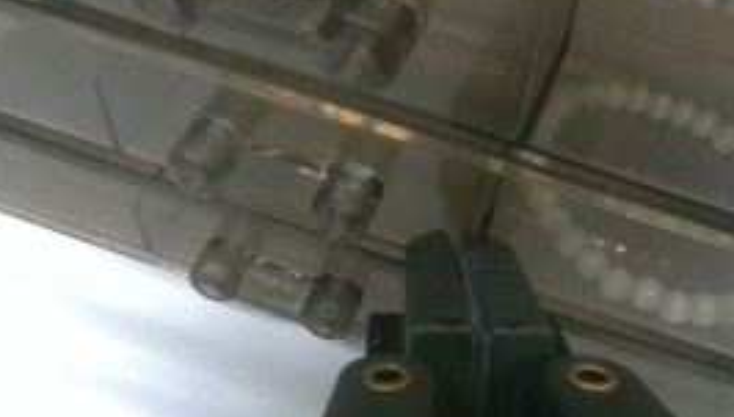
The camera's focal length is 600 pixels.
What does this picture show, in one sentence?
It shows a black gripper in front of a transparent plastic drawer unit with a strand of whitish beads seen on the right.
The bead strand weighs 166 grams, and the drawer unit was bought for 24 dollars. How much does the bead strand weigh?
The bead strand weighs 166 grams.
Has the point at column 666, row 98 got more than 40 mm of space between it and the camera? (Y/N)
Y
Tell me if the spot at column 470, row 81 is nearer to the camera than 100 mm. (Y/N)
Y
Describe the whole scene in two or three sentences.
A dark gripper reaches in from the bottom of the view toward a stack of clear, smoky-looking plastic drawers with chunky transparent handles. A string of pale, round beads is visible through the plastic on the right. A bright white surface fills the lower left corner.
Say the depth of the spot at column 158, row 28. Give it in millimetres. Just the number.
93
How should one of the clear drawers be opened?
Pull gently by its handle.
